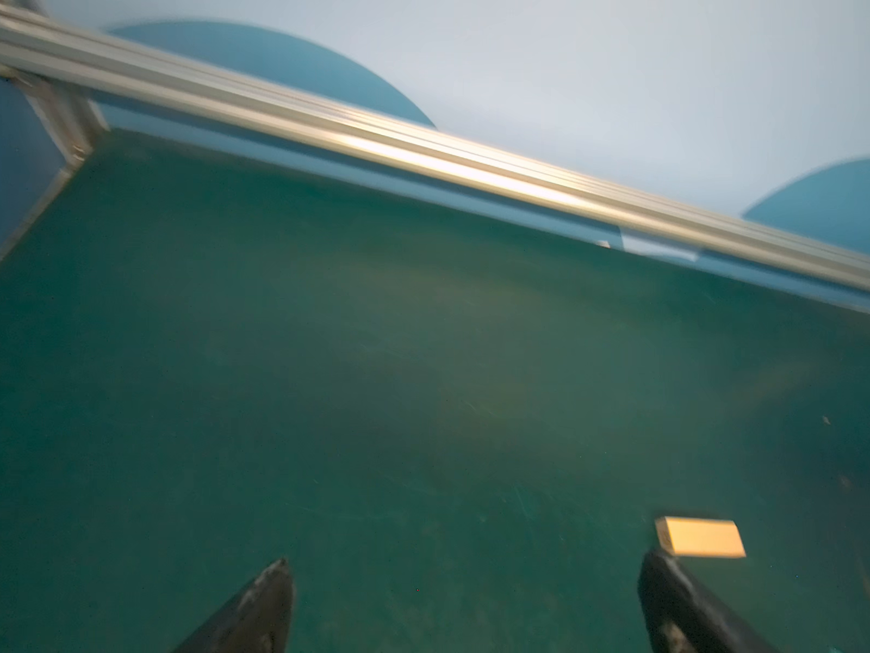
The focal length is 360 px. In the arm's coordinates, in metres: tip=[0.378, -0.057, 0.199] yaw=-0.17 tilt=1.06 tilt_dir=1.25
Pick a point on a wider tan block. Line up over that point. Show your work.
Wider tan block: at (708, 538)
Where the gripper would land: (385, 594)
Offset right in the picture ≈ 0.274 m
Offset up in the picture ≈ 0.039 m
Picture right, in the arm's axes = (cos(yaw), sin(yaw)) = (cos(-0.17), sin(-0.17)) = (0.986, -0.169)
Picture up, in the arm's axes = (-sin(yaw), cos(yaw)) = (0.169, 0.986)
Move = offset right × picture right + offset up × picture up = 0.274 × (0.986, -0.169) + 0.039 × (0.169, 0.986) = (0.277, -0.008) m
Goal = tip + move = (0.378, -0.057) + (0.277, -0.008) = (0.655, -0.065) m
Length of the move = √(0.277² + (-0.008)²) = 0.277 m
Lined up to begin with (within 0.02 m)? 0.277 ≥ 0.02, so no
